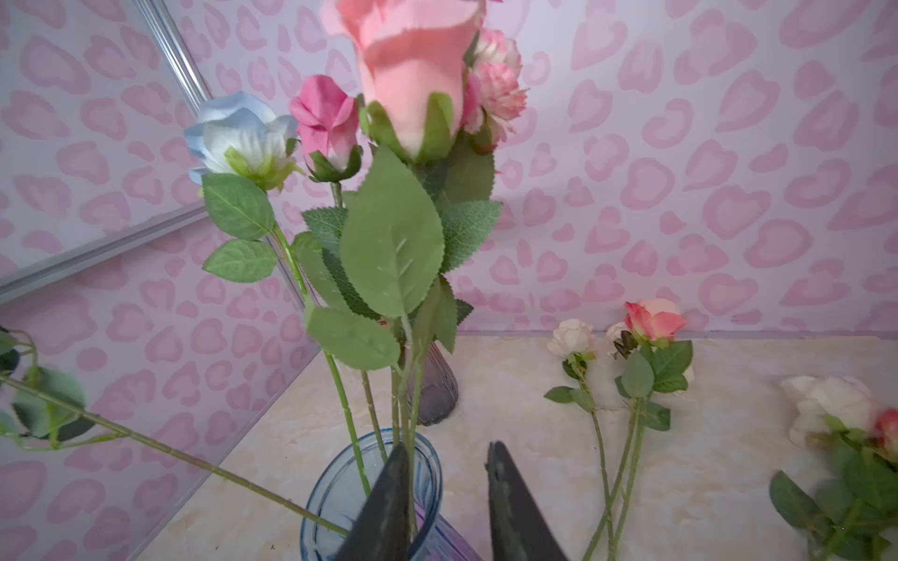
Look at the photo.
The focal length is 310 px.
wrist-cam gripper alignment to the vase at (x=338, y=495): Left by 0.079 m and down by 0.154 m
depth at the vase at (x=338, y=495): 0.237 m
